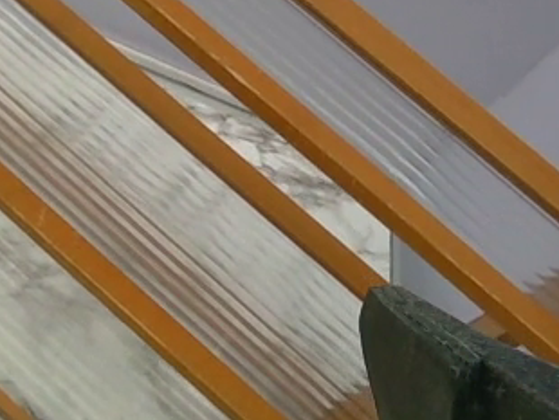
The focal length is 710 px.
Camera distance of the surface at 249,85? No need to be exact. around 30 centimeters
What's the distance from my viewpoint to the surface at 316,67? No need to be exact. around 35 centimeters
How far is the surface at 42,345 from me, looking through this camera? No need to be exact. around 50 centimeters
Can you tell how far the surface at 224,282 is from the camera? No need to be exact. around 60 centimeters
